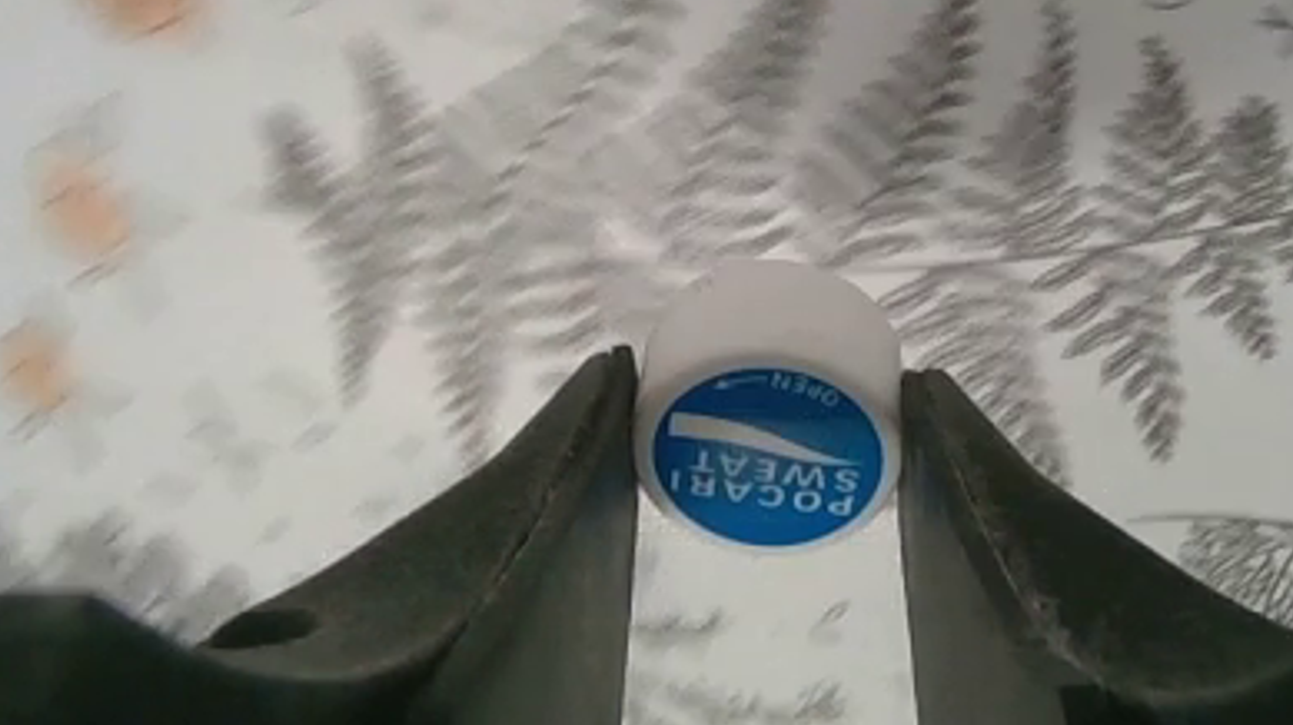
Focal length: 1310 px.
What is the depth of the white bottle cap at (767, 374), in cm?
14.1
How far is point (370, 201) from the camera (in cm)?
19.0
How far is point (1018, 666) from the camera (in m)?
0.07
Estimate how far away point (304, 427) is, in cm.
21.1
